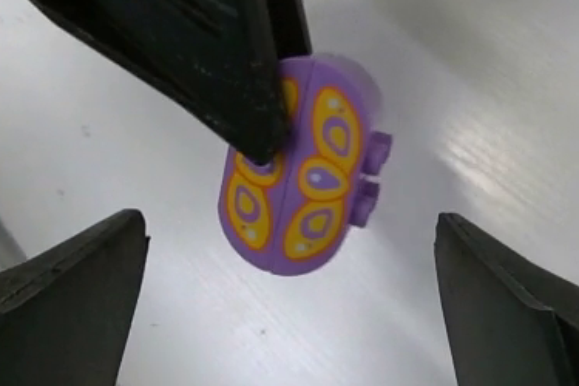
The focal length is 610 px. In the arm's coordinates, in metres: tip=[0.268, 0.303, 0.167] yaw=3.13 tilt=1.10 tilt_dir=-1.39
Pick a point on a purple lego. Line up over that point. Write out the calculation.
Purple lego: pixel (289, 212)
Where the gripper would land: (319, 229)
Error right in the picture ~ -0.008 m
Error up in the picture ~ 0.005 m
Picture right, in the arm's axes = (cos(yaw), sin(yaw)) = (cos(3.13), sin(3.13)) = (-1.000, 0.012)
Picture up, in the arm's axes = (-sin(yaw), cos(yaw)) = (-0.012, -1.000)
Move = error right * picture right + error up * picture up = -0.008 * (-1.000, 0.012) + 0.005 * (-0.012, -1.000) = (0.008, -0.005) m
New position = tip + move = (0.268, 0.303) + (0.008, -0.005) = (0.276, 0.298) m
Length of the move = sqrt(0.008**2 + (-0.005)**2) = 0.009 m
Lined up before moving (within 0.02 m)? 0.009 < 0.02, so yes
